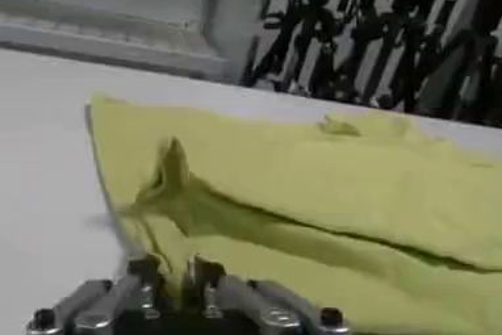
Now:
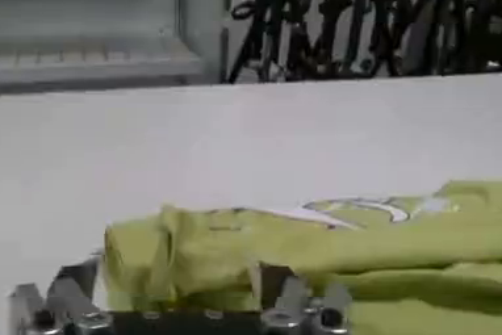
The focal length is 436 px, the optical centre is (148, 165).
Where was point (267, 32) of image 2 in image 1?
[294, 47]
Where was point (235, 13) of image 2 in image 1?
[265, 22]
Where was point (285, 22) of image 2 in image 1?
[315, 41]
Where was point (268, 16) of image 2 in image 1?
[298, 31]
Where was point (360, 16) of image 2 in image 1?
[389, 50]
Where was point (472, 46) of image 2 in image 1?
[492, 104]
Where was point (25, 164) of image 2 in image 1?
[36, 130]
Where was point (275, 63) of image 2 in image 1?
[295, 80]
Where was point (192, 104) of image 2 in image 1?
[221, 102]
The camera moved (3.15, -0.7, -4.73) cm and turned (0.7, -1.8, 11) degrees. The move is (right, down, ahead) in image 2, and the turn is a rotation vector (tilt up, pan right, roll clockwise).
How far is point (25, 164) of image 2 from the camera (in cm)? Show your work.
Same point in image 1: (36, 130)
Lens distortion: small
Corrected for the turn = (36, 130) rotated by (-0.7, 1.8, -11) degrees = (46, 156)
Disparity in x = 46 - 25 = 21 px
Pixels from centre = 46 - 148 = -102 px
Depth = (focal length * move right - pixels from centre * move ahead) / disparity = (436 * 3.15 - (-102) * (-4.73)) / 21 = (1373.4 - 482.46) / 21 = 890.94 / 21 = 42.4 cm
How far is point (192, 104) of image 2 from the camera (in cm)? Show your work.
Same point in image 1: (221, 102)
Lens distortion: small
Corrected for the turn = (221, 102) rotated by (-0.7, 1.8, -11) degrees = (222, 93)
Disparity in x = 222 - 192 = 30 px
Pixels from centre = 222 - 148 = 74 px
Depth = (focal length * move right - pixels from centre * move ahead) / disparity = (436 * 3.15 - 74 * (-4.73)) / 30 = (1373.4 - (-350.02)) / 30 = 1723.42 / 30 = 57.4 cm
